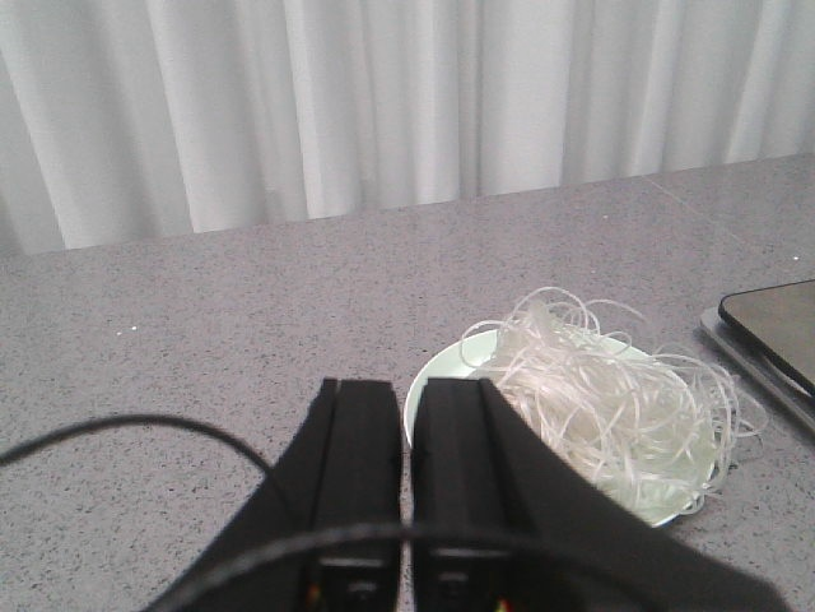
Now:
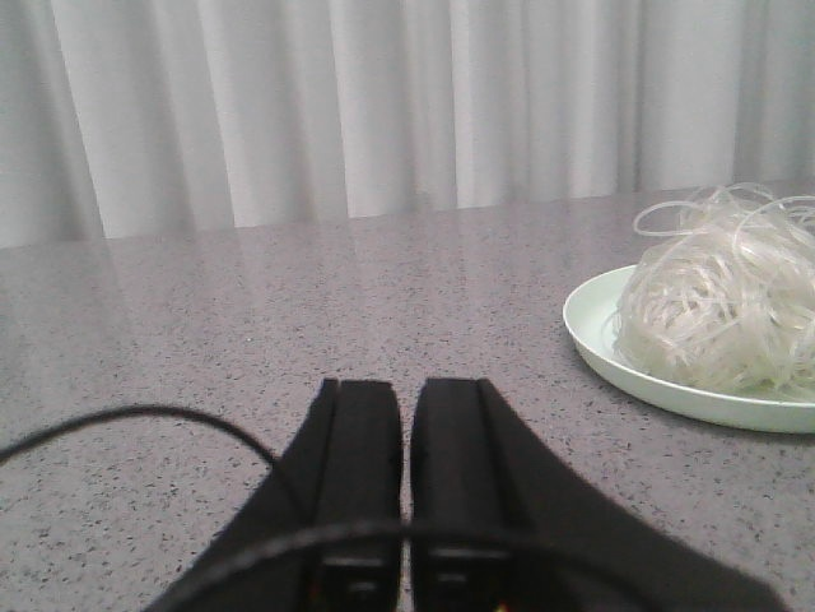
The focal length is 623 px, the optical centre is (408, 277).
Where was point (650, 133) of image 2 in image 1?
[488, 133]
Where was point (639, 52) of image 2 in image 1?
[478, 57]
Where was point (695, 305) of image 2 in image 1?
hidden
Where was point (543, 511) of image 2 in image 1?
on the gripper
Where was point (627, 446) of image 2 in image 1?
hidden
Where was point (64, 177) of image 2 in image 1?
out of view
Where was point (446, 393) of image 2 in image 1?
on the gripper
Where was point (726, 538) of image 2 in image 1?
out of view
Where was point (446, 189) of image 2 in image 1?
[294, 189]
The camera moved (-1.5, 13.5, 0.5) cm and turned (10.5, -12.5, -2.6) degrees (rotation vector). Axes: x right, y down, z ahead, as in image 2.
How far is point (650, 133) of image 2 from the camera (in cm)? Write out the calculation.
Same point in image 1: (488, 133)
Lens distortion: small
Corrected for the turn = (488, 133) rotated by (-10.5, 12.5, 2.6) degrees = (633, 253)
Parallax in y = 253 - 133 = 120 px
Pixels from centre = 253 - 277 = -24 px
Depth = (focal length · move down - pixels from centre · move ahead) / parallax = (623 · 13.5 - (-24) · 0.5) / 120 = (8410.5 - (-12)) / 120 = 8422.5 / 120 = 70.2 cm
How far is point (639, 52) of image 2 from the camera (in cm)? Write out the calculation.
Same point in image 1: (478, 57)
Lens distortion: small
Corrected for the turn = (478, 57) rotated by (-10.5, 12.5, 2.6) degrees = (623, 178)
Parallax in y = 178 - 52 = 126 px
Pixels from centre = 178 - 277 = -99 px
Depth = (focal length · move down - pixels from centre · move ahead) / parallax = (623 · 13.5 - (-99) · 0.5) / 126 = (8410.5 - (-49.5)) / 126 = 8460 / 126 = 67.1 cm
